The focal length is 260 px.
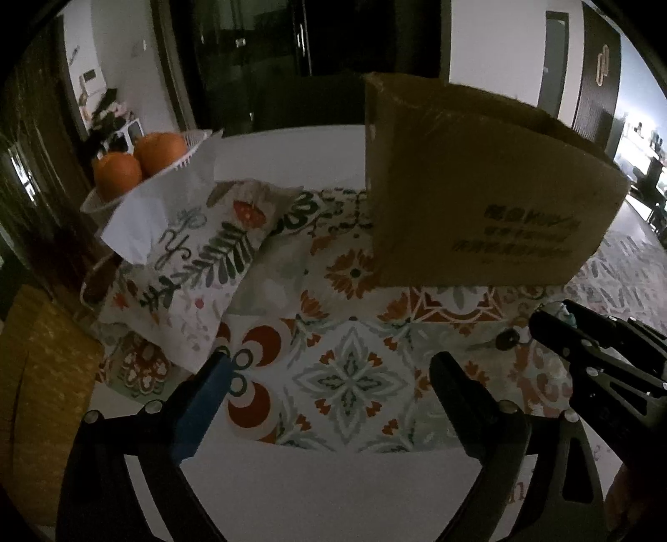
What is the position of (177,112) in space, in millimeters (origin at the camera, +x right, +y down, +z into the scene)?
(-934, -1042, 1091)

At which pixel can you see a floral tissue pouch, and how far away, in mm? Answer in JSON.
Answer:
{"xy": [200, 267], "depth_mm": 178}

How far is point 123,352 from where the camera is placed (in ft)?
0.618

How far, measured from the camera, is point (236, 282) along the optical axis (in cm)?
20.0

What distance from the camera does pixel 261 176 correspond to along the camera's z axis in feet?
1.181

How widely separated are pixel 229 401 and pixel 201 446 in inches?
1.69

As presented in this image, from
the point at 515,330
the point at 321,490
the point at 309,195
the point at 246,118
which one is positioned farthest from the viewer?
the point at 246,118

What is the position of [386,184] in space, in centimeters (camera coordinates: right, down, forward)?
(3.3, -5.8, 14.1)

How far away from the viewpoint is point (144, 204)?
0.487 feet

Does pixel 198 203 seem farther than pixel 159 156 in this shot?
No

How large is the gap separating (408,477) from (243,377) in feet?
0.451

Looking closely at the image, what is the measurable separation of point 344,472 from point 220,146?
0.616 m

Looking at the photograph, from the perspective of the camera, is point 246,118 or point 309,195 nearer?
point 309,195

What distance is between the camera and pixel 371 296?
0.700ft

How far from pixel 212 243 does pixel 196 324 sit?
0.067 meters

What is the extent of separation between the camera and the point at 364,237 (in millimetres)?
258

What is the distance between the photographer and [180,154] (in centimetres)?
27.9

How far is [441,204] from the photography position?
0.467ft
